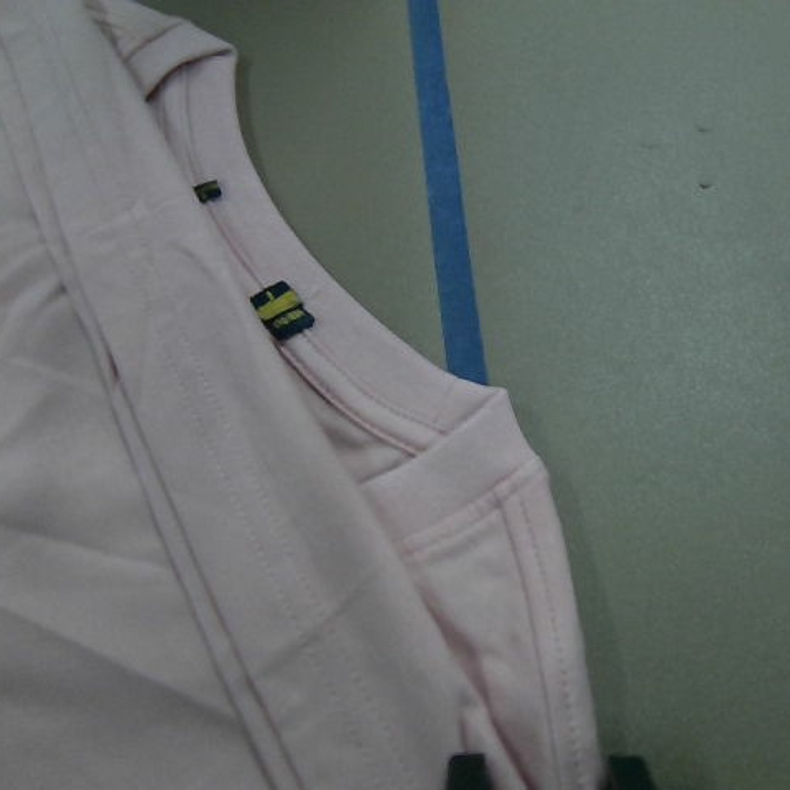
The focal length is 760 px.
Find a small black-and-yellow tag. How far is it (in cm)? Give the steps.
Position in the image: (277, 305)
Opposite edges: (263, 323), (299, 299)
Span in the image = √((299 - 263)² + (323 - 299)²) = 43 px
True span ≈ 1.1 cm
Depth = focal length × true span / span in the image = 760 × 1.1 / 43 = 19.4 cm
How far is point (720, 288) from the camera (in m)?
0.204
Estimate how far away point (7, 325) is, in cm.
20.9
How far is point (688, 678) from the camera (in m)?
0.163
